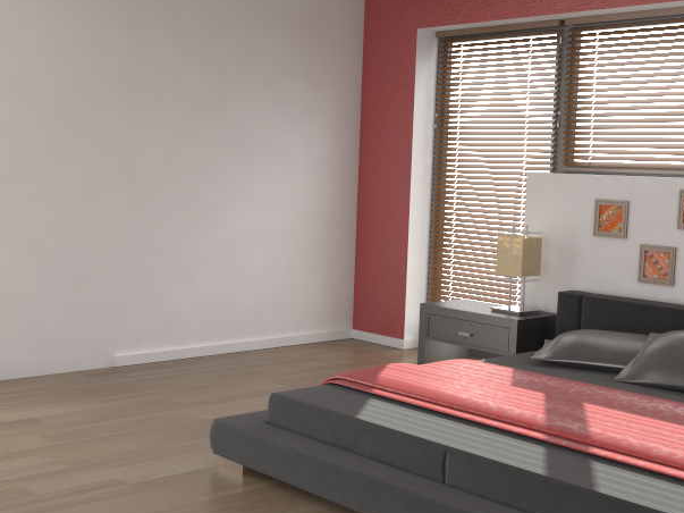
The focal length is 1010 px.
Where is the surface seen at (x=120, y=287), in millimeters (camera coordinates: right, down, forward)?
(-1280, 180, 5779)

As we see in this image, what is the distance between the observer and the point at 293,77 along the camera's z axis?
6511 millimetres

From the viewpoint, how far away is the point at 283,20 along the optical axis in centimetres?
641

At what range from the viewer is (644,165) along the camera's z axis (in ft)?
18.3

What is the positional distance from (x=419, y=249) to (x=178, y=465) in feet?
10.3

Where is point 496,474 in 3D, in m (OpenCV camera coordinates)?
(0.48, 0.68, 3.13)

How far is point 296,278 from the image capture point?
21.9ft

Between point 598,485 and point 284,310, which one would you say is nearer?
point 598,485

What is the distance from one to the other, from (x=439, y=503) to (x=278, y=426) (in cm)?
98

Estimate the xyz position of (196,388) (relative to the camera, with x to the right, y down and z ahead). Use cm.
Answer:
(-77, 70, 532)

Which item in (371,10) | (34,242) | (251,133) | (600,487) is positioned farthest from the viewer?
(371,10)

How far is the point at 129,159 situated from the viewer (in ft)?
18.8

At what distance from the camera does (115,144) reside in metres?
5.67

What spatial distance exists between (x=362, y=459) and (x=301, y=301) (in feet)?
10.7

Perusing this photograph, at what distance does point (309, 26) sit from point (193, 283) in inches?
73.0

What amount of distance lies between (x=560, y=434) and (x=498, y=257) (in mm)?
2325

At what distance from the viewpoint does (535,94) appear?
617cm

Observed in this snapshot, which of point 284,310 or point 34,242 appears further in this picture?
point 284,310

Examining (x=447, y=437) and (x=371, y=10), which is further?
(x=371, y=10)

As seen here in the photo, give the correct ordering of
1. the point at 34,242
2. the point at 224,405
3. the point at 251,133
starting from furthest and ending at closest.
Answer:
the point at 251,133 > the point at 34,242 > the point at 224,405

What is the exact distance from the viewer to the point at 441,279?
6.72 meters

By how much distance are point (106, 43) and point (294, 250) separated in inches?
73.4

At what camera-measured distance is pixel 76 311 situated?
5598 mm
